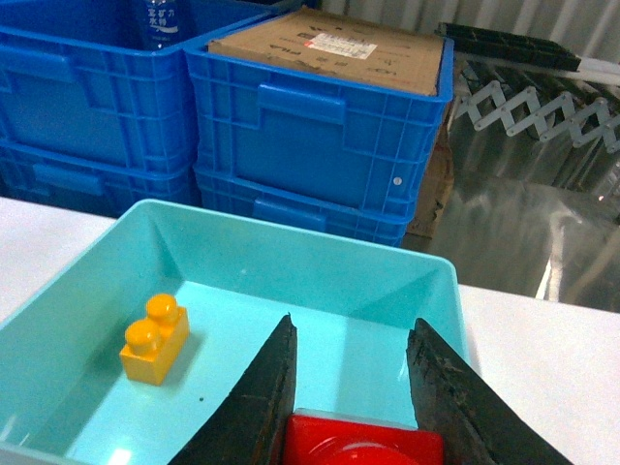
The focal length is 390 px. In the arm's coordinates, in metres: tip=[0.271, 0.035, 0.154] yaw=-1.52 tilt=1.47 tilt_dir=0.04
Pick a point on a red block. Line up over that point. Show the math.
Red block: pixel (363, 448)
Going straight down, the gripper lands: below the picture
Offset right in the picture ≈ 0.000 m
Offset up in the picture ≈ -0.034 m, ignoring height (the point only appears above the landing spot because of the viewpoint)
Picture right, in the arm's axes = (cos(yaw), sin(yaw)) = (cos(-1.52), sin(-1.52)) = (0.051, -0.999)
Picture up, in the arm's axes = (-sin(yaw), cos(yaw)) = (0.999, 0.051)
Move = offset right * picture right + offset up * picture up = 0.000 * (0.051, -0.999) + (-0.034) * (0.999, 0.051) = (-0.034, -0.002) m
Goal = tip + move = (0.271, 0.035) + (-0.034, -0.002) = (0.237, 0.033) m
Length of the move = sqrt((-0.034)^2 + (-0.002)^2) = 0.034 m
Lined up to begin with (within 0.02 m)? 0.034 >= 0.02, so no
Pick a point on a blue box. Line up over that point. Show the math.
Blue box: pixel (290, 254)
Going straight down, the gripper lands: below the picture
Offset right in the picture ≈ -0.023 m
Offset up in the picture ≈ 0.239 m
Picture right, in the arm's axes = (cos(yaw), sin(yaw)) = (cos(-1.52), sin(-1.52)) = (0.051, -0.999)
Picture up, in the arm's axes = (-sin(yaw), cos(yaw)) = (0.999, 0.051)
Move = offset right * picture right + offset up * picture up = -0.023 * (0.051, -0.999) + 0.239 * (0.999, 0.051) = (0.238, 0.035) m
Goal = tip + move = (0.271, 0.035) + (0.238, 0.035) = (0.509, 0.070) m
Length of the move = sqrt(0.238^2 + 0.035^2) = 0.241 m
Lined up to begin with (within 0.02 m)? 0.241 >= 0.02, so no
